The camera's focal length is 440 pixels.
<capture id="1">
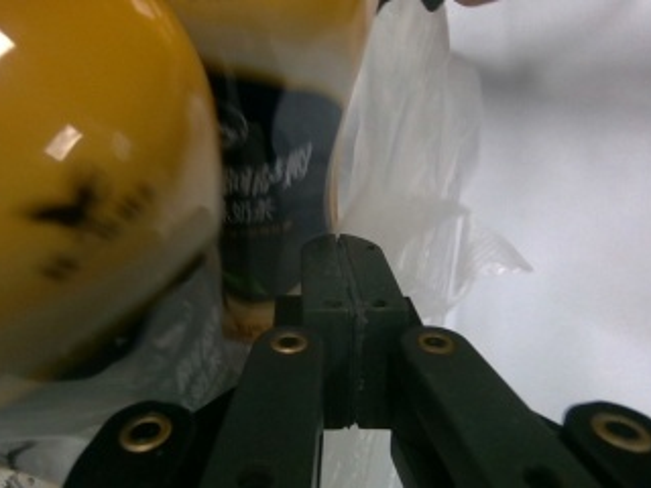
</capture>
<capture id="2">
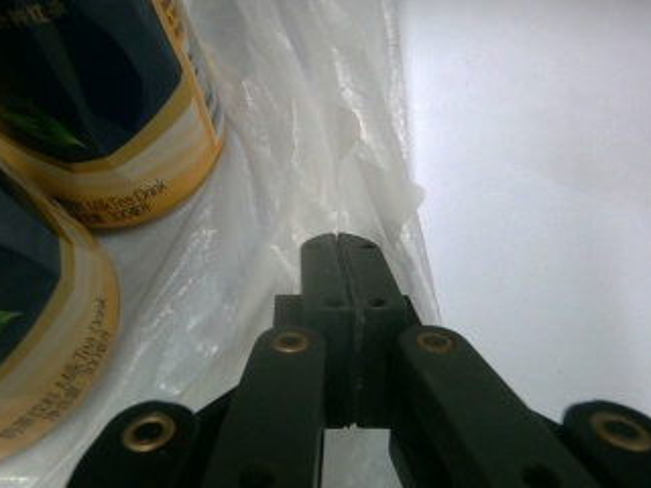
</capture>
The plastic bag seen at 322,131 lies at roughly 127 mm from the camera.
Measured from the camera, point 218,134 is 124 mm away.
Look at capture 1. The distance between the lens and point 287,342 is 74 mm.
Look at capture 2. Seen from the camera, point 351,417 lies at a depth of 80 mm.
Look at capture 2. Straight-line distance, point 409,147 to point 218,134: 59 mm.
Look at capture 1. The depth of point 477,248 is 191 mm.
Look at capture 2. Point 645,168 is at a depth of 144 mm.
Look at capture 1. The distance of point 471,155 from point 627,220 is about 73 mm.
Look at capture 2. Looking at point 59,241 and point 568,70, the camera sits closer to point 59,241.
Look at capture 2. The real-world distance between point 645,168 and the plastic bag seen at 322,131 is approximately 103 mm.
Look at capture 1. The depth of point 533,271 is 186 mm.
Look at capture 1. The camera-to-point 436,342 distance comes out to 75 mm.
